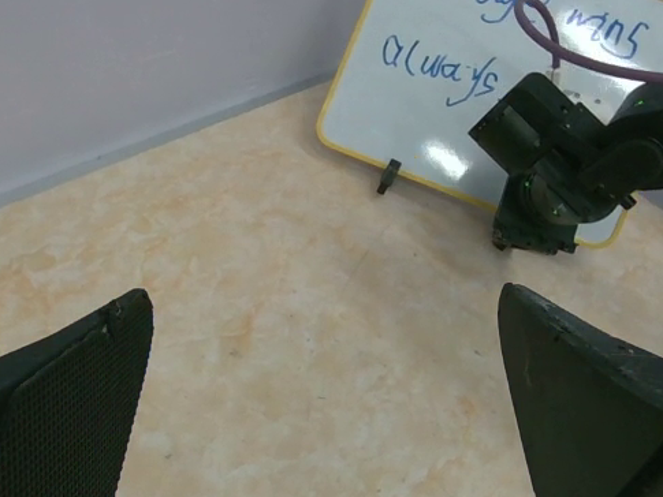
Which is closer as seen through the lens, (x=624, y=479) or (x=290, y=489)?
(x=624, y=479)

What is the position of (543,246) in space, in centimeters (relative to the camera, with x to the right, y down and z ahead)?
(20.2, -0.2, 56.4)

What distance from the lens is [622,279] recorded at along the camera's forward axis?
654 millimetres

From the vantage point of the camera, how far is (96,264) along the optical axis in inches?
21.34

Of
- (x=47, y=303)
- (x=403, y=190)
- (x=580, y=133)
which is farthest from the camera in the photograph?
(x=403, y=190)

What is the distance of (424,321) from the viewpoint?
0.569 meters

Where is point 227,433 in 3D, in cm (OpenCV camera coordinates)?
(-8.1, 14.3, 46.3)

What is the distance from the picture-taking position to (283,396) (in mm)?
492

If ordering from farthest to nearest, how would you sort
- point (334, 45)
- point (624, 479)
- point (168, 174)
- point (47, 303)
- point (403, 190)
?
point (334, 45) > point (403, 190) > point (168, 174) > point (47, 303) > point (624, 479)

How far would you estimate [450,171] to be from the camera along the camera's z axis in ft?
2.133

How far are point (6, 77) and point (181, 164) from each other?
0.624 ft

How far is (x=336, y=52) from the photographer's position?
846 mm

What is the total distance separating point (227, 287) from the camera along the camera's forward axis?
553mm

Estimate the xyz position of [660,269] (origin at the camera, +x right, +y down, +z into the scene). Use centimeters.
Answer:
(37.6, 2.4, 67.6)

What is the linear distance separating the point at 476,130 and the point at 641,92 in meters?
0.120

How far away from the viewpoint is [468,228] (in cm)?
66.3

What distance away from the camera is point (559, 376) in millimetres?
110

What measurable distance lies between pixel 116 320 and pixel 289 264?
1.515ft

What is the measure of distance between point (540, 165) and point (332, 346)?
0.233 meters

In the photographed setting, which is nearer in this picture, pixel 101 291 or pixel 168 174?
pixel 101 291

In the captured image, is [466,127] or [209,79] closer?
[466,127]

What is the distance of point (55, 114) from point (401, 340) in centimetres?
40.8

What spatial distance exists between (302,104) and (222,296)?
0.325 meters
